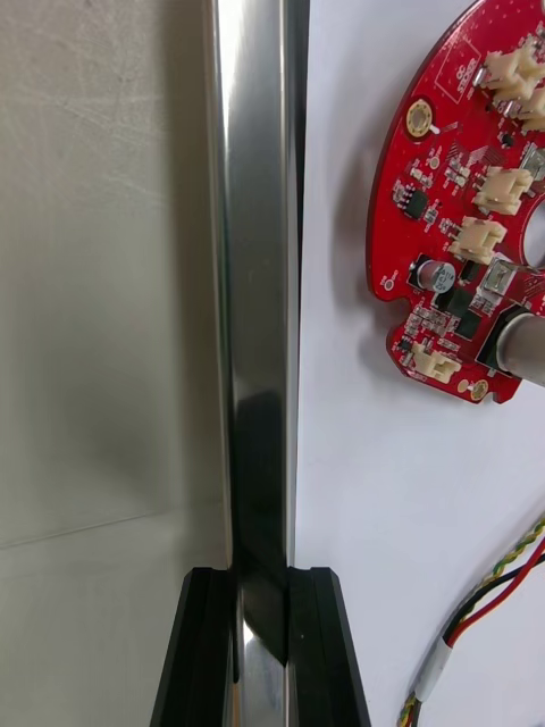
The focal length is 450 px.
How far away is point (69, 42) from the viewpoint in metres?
0.081

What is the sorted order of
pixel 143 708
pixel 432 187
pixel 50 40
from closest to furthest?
1. pixel 50 40
2. pixel 432 187
3. pixel 143 708

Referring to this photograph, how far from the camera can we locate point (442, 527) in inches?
5.77

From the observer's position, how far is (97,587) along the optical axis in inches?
4.55

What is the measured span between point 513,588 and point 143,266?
0.577 feet

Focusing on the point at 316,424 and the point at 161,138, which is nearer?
the point at 161,138

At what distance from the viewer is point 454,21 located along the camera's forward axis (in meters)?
0.099

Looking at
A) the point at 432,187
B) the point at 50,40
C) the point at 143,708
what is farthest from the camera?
the point at 143,708

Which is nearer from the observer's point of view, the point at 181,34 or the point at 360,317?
the point at 181,34

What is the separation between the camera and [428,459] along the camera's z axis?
136 millimetres

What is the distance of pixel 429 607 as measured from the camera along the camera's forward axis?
0.157 m

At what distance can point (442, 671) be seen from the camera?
0.556ft

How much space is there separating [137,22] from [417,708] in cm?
23.4

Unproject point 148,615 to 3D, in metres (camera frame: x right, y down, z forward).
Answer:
(-0.032, 0.070, 0.123)

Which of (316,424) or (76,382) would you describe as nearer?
(76,382)

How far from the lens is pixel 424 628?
160mm

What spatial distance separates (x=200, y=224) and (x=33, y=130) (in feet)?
0.115

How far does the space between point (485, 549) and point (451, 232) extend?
0.114m

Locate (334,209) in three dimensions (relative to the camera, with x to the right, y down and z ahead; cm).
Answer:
(1.7, -3.7, 10.7)

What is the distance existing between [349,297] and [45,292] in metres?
0.069

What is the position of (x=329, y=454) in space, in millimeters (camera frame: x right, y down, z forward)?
(19, 26, 125)

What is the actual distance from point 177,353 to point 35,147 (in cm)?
4.9

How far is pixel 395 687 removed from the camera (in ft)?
0.546
